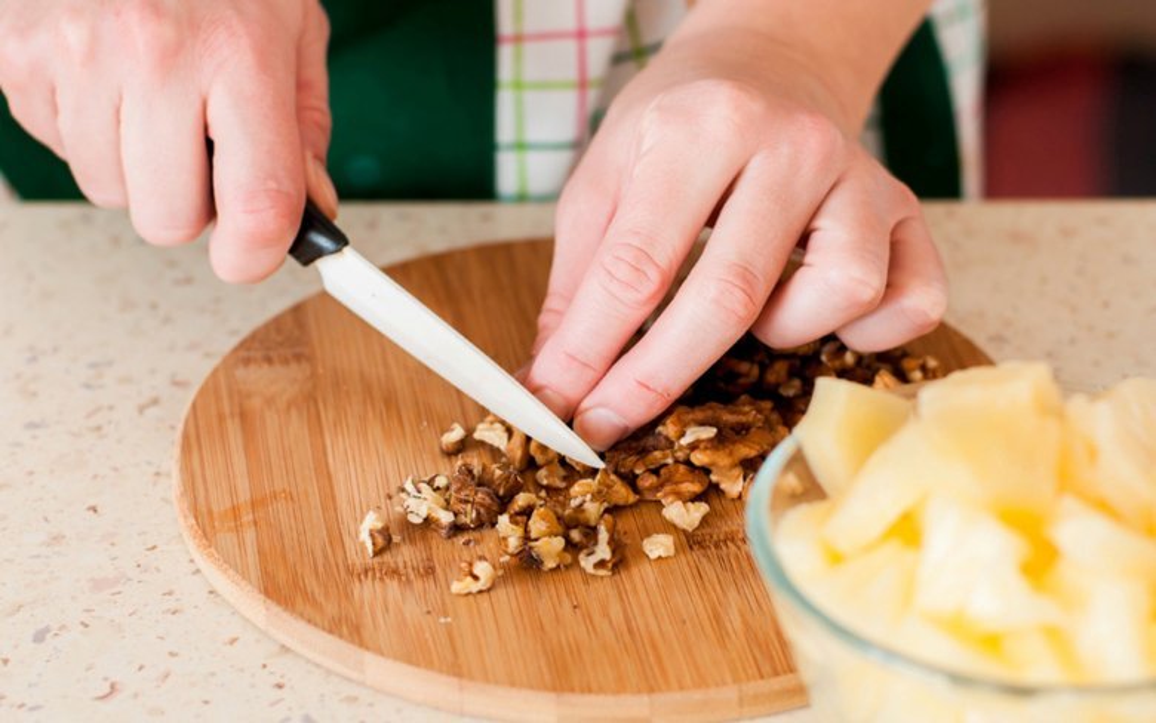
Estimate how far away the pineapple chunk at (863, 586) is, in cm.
40.6
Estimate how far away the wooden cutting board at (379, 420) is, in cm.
50.1
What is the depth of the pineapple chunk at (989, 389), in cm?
42.3
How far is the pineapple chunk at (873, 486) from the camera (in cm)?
41.1
